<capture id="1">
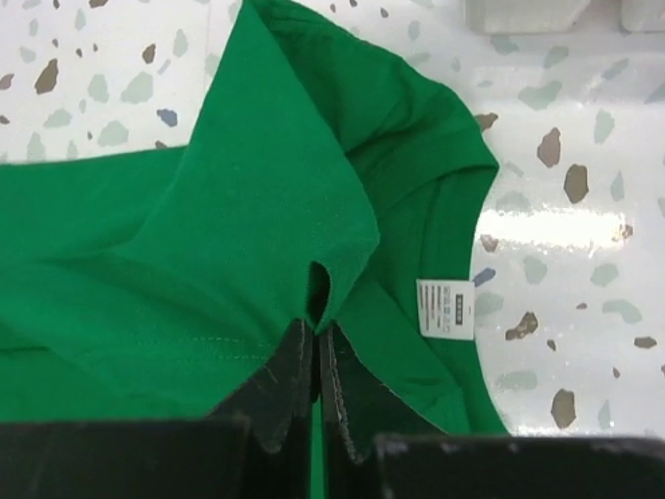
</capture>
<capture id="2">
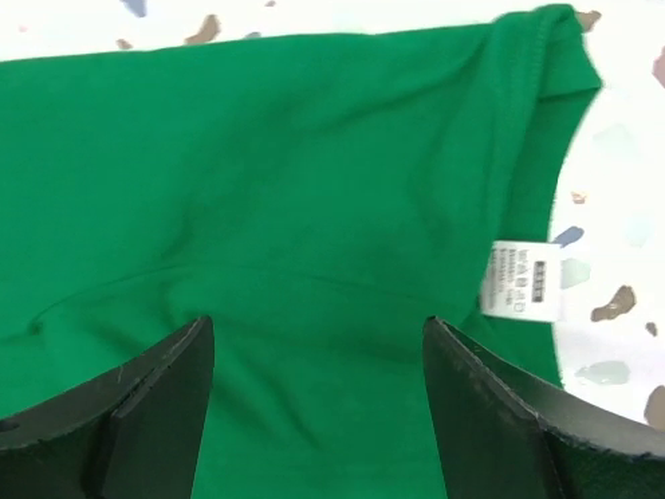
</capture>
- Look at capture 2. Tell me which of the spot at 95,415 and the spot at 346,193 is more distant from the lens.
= spot at 346,193
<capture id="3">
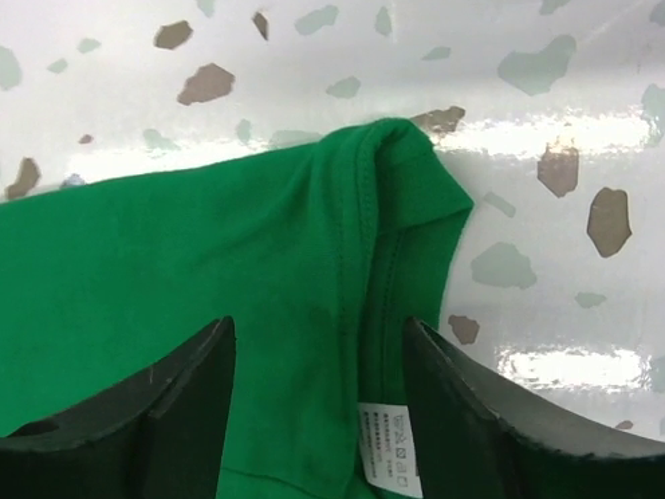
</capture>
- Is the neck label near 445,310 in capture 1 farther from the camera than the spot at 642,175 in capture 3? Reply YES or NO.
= YES
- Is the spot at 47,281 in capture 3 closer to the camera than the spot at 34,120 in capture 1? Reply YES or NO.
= YES
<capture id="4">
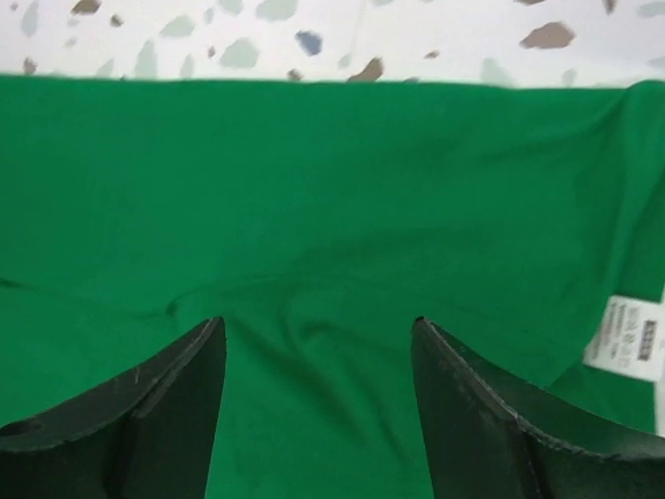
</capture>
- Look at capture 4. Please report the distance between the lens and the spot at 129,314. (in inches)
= 11.2
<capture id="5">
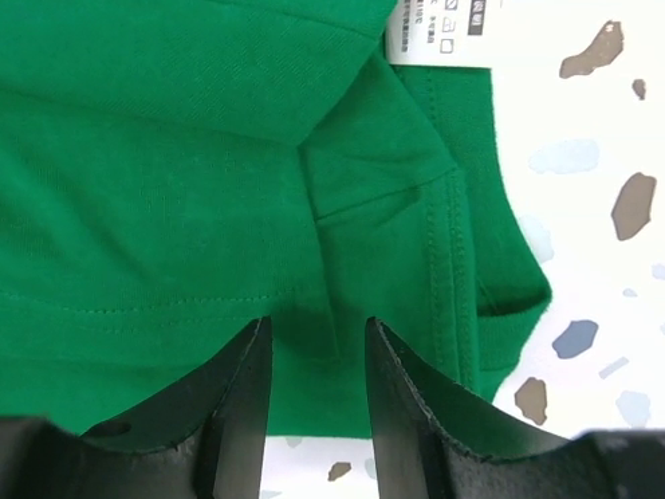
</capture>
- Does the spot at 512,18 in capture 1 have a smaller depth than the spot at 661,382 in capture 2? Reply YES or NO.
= NO
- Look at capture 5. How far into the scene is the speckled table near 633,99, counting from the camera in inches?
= 5.9
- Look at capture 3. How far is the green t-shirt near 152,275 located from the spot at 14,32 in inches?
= 4.1
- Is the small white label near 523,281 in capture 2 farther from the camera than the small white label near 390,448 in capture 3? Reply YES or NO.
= YES
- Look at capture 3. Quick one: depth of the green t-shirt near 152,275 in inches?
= 7.2
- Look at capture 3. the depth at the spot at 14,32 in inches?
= 7.5
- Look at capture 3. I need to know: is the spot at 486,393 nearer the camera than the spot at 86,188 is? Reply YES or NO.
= YES
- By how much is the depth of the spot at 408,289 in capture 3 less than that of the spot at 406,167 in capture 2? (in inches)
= 1.7
